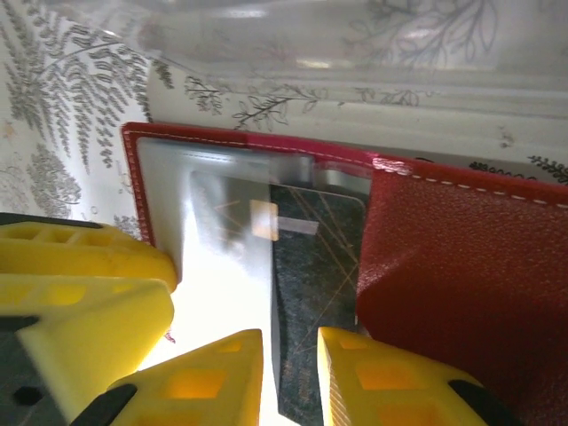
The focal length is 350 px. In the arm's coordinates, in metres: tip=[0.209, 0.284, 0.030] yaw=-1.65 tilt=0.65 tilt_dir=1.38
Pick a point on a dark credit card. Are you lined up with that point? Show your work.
Dark credit card: pixel (315, 275)
Going straight down, the gripper lands at: (308, 328)
Gap right in the image ≈ 0.002 m
Gap up in the image ≈ 0.018 m
Image right, in the arm's axes = (cos(yaw), sin(yaw)) = (cos(-1.65), sin(-1.65)) = (-0.079, -0.997)
Image up, in the arm's axes = (-sin(yaw), cos(yaw)) = (0.997, -0.079)
Move = gap right * image right + gap up * image up = 0.002 * (-0.079, -0.997) + 0.018 * (0.997, -0.079) = (0.018, -0.003) m
Goal = tip + move = (0.209, 0.284) + (0.018, -0.003) = (0.227, 0.281) m
Distance to move = sqrt(0.018^2 + (-0.003)^2) = 0.018 m
Lined up (within 0.02 m)? 0.018 < 0.02, so yes
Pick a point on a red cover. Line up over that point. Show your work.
Red cover: pixel (461, 285)
Going straight down, the gripper lands at: (308, 328)
Gap right in the image ≈ 0.036 m
Gap up in the image ≈ 0.027 m
Image right, in the arm's axes = (cos(yaw), sin(yaw)) = (cos(-1.65), sin(-1.65)) = (-0.079, -0.997)
Image up, in the arm's axes = (-sin(yaw), cos(yaw)) = (0.997, -0.079)
Move = gap right * image right + gap up * image up = 0.036 * (-0.079, -0.997) + 0.027 * (0.997, -0.079) = (0.024, -0.038) m
Goal = tip + move = (0.209, 0.284) + (0.024, -0.038) = (0.233, 0.246) m
Distance to move = sqrt(0.024^2 + (-0.038)^2) = 0.045 m
Lined up to begin with (within 0.02 m)? 0.045 >= 0.02, so no
